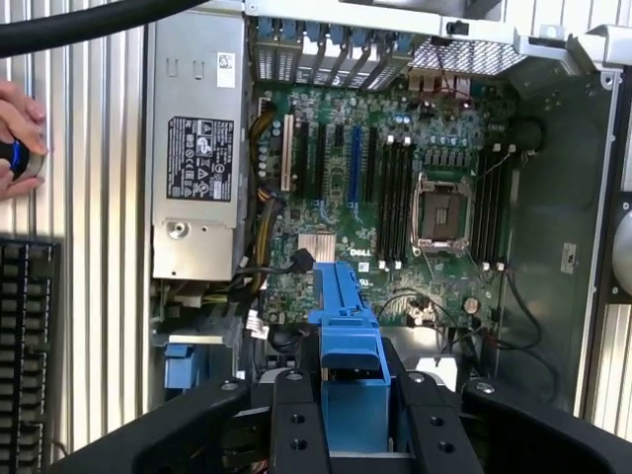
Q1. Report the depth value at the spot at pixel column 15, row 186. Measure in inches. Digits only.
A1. 17.0

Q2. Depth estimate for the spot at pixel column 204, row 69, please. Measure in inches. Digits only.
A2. 11.8

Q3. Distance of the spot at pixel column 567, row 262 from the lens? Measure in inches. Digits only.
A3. 15.7

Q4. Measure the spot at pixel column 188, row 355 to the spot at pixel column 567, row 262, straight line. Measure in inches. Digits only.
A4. 15.1

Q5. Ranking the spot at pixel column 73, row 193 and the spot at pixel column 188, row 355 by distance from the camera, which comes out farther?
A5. spot at pixel column 73, row 193

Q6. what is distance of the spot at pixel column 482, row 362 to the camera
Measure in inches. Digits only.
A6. 20.6

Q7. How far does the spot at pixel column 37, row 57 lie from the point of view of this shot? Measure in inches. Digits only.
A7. 17.1

